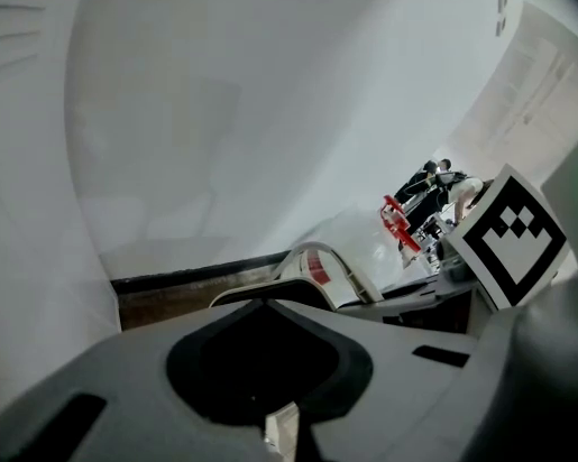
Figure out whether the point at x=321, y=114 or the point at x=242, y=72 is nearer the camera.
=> the point at x=242, y=72
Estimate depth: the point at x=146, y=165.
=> approximately 5.8 inches
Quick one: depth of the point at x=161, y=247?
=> approximately 11.3 inches
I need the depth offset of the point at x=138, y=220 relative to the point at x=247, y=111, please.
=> approximately 1.3 inches
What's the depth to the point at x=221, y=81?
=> approximately 4.9 inches
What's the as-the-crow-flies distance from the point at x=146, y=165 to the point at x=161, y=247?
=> approximately 7.9 inches
